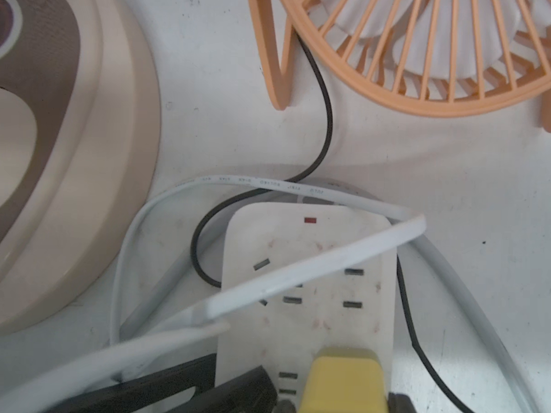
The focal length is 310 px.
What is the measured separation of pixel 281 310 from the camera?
0.126 metres

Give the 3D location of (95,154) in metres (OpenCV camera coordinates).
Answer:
(-0.092, -0.024, 0.170)

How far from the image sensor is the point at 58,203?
16.8 cm

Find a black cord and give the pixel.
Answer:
(330,119)

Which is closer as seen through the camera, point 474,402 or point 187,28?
point 474,402

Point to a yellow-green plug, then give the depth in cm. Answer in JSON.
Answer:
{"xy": [344, 374], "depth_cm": 9.0}

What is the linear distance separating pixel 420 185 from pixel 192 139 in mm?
127

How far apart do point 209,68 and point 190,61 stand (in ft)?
0.040

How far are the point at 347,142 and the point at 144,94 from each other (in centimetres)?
11.3

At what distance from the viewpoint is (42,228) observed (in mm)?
167

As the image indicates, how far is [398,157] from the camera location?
0.160 metres

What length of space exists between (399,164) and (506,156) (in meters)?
0.054

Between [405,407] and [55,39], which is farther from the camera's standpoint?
[55,39]

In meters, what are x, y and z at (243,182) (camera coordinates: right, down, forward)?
(-0.016, -0.012, 0.168)

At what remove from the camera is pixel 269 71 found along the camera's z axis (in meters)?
0.142

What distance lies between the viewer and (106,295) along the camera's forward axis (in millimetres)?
177

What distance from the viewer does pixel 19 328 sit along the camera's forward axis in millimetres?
177

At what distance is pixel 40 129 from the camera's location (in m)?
0.169

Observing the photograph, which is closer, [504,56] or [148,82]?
[504,56]
